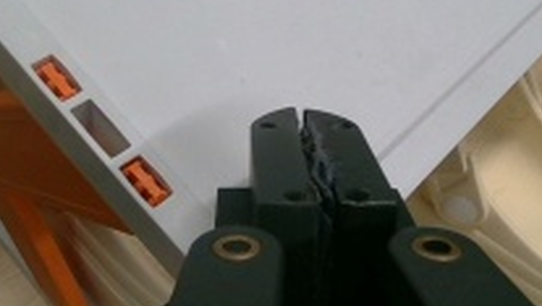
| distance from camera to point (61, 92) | 104 mm |
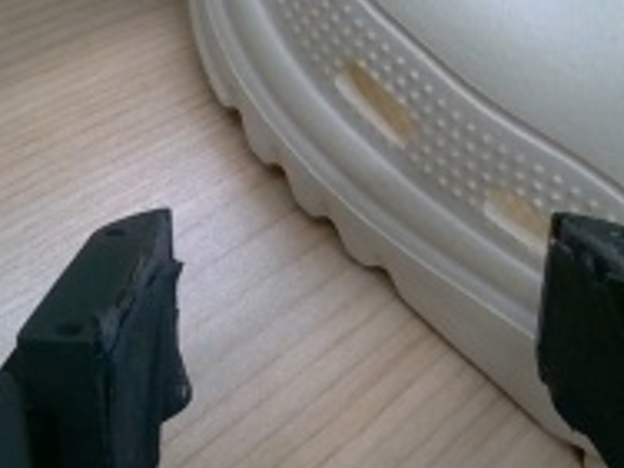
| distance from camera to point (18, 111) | 151 mm |
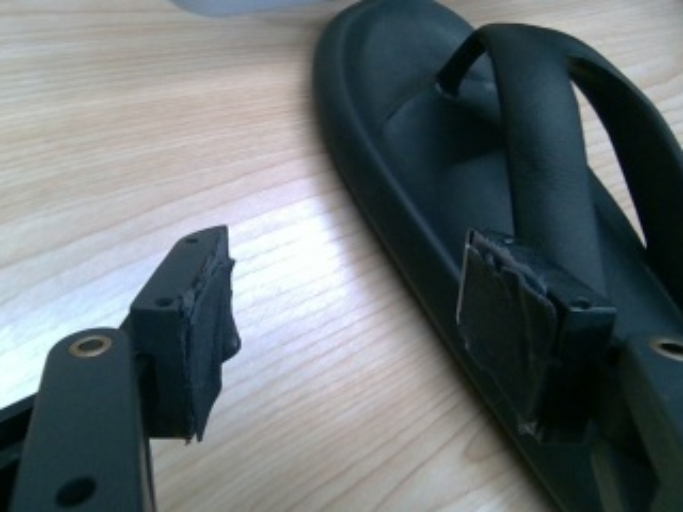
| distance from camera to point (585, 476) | 146 mm |
